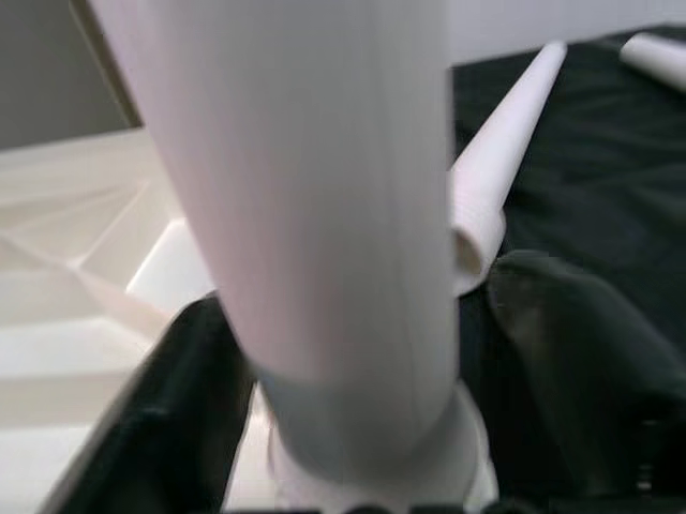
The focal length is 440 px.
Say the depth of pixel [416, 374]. 0.06 m
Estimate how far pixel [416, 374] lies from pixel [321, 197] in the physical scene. 0.03 m
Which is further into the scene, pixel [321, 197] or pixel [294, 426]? pixel [294, 426]
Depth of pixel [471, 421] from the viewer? 0.08 m
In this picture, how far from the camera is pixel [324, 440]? 0.07 m
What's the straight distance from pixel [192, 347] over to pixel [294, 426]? 0.02 m
